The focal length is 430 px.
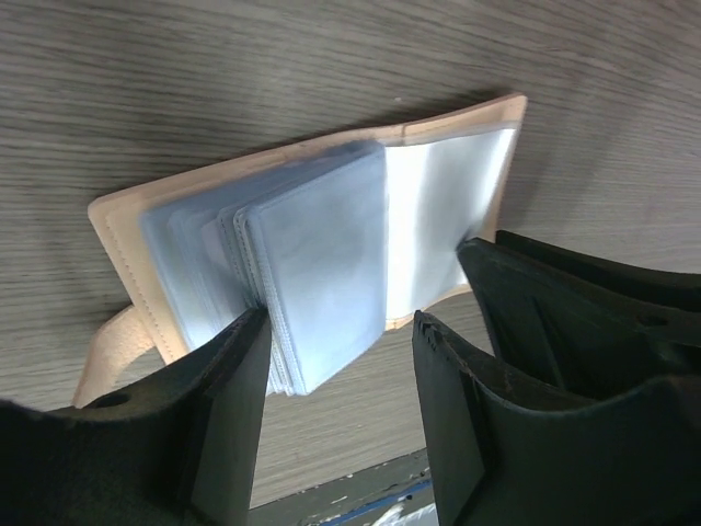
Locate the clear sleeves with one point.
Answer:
(318,273)

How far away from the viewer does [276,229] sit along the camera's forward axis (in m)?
0.128

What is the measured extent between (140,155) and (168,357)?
0.077m

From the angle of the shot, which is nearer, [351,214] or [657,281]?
[351,214]

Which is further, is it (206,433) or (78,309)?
(78,309)

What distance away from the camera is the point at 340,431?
0.260 m

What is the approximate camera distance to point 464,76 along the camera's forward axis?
0.156m

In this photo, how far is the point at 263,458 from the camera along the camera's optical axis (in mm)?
239

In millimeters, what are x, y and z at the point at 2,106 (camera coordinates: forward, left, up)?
(100, 82, 37)

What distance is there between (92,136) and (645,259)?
37.3cm

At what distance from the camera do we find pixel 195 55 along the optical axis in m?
0.113

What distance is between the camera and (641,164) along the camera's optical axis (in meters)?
0.249

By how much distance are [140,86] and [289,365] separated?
100mm

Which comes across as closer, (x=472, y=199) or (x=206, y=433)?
(x=206, y=433)

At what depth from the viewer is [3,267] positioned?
0.120m

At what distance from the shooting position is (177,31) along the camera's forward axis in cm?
10.8

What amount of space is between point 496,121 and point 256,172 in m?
0.098

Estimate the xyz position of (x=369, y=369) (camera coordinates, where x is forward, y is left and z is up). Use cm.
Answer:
(23.8, -1.0, -5.8)
